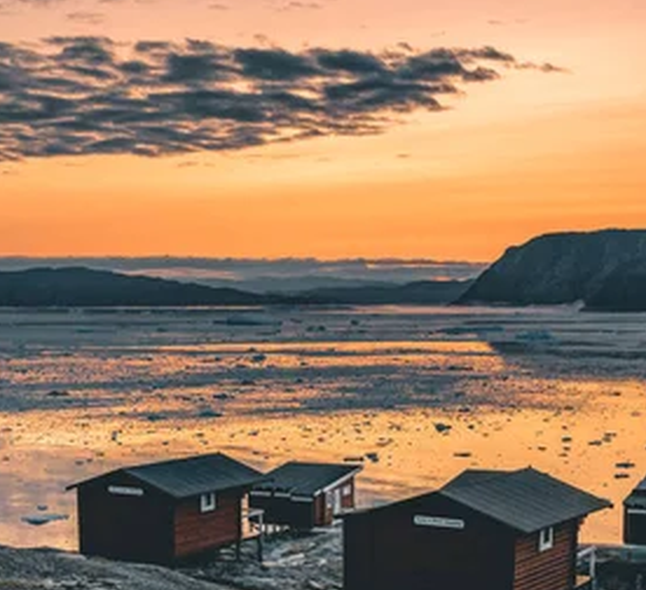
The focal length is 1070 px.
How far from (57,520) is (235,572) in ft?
42.4

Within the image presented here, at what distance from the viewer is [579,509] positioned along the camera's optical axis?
3854 cm

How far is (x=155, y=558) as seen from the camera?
1689 inches

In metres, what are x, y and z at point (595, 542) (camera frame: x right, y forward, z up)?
(13.35, 51.19, -12.13)

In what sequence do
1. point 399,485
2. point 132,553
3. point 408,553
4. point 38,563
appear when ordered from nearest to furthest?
point 38,563 < point 408,553 < point 132,553 < point 399,485

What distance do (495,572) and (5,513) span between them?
2733 centimetres

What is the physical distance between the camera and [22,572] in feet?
96.5

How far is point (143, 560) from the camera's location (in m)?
43.4

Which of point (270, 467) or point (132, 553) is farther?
point (270, 467)

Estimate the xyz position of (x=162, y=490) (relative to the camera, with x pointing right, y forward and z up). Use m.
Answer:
(-6.44, 42.53, -7.90)

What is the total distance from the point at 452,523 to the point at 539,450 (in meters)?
39.0

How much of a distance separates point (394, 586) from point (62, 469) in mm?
32797

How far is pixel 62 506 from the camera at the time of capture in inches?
2136

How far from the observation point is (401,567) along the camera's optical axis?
36.7 meters

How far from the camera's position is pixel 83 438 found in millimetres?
76554

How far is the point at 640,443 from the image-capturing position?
77.0 m

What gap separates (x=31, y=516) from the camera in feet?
169

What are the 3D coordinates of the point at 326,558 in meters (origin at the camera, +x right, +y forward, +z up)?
(0.15, 45.67, -11.50)

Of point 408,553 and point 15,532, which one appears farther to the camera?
point 15,532

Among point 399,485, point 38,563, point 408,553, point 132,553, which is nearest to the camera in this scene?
point 38,563

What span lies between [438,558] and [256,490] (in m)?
17.5

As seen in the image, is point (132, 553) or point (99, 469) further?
point (99, 469)

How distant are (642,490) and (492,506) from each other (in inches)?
639
